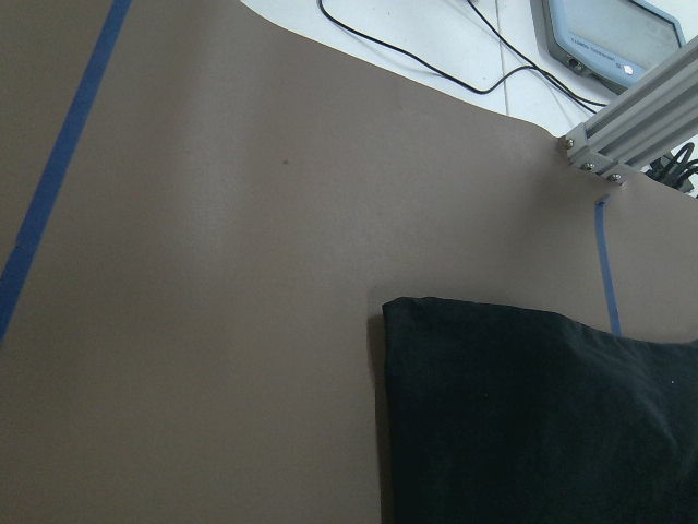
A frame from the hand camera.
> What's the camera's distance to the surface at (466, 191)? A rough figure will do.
386 mm
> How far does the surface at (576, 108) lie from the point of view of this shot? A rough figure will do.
687 mm
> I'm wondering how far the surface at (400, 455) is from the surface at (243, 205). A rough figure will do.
170 mm
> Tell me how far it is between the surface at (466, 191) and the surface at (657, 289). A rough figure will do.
196 mm
